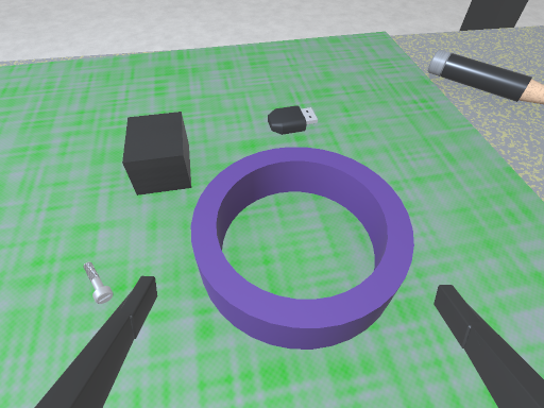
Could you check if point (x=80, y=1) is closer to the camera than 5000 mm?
Yes.
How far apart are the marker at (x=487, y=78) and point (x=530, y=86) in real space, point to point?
Best guess: 28 mm.
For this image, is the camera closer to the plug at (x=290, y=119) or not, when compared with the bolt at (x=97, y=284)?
No.
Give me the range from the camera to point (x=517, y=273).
Close to 165 mm.
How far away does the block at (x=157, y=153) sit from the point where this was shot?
The camera is 180 mm from the block at (x=157, y=153).
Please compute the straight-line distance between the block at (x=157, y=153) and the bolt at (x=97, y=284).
It's about 70 mm.
